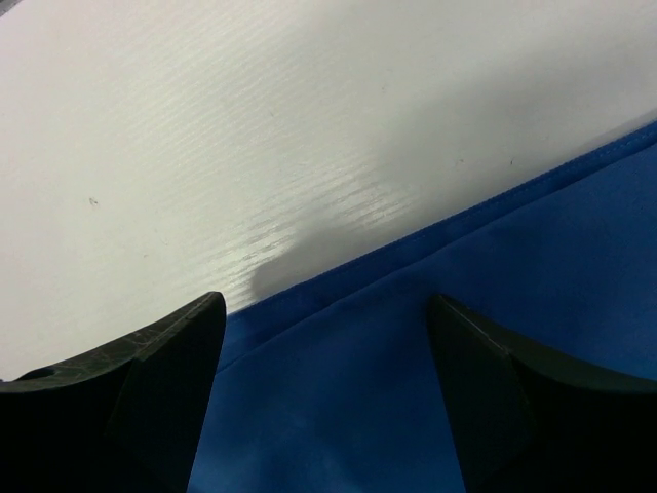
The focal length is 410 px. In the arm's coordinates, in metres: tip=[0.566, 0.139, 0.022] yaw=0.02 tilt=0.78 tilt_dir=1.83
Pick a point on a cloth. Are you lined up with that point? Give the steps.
Cloth: pixel (326, 401)
Going straight down, the gripper lands at: (322, 292)
Gap right in the image ≈ 0.003 m
Gap up in the image ≈ -0.039 m
Image right, in the arm's axes = (cos(yaw), sin(yaw)) = (cos(0.02), sin(0.02)) = (1.000, 0.020)
Image up, in the arm's axes = (-sin(yaw), cos(yaw)) = (-0.020, 1.000)
Move = gap right × image right + gap up × image up = 0.003 × (1.000, 0.020) + (-0.039) × (-0.020, 1.000) = (0.004, -0.039) m
Target = tip + move = (0.566, 0.139) + (0.004, -0.039) = (0.570, 0.100) m
Distance to move = √(0.004² + (-0.039)²) = 0.039 m
Lined up (within 0.02 m)? 0.039 ≥ 0.02, so no
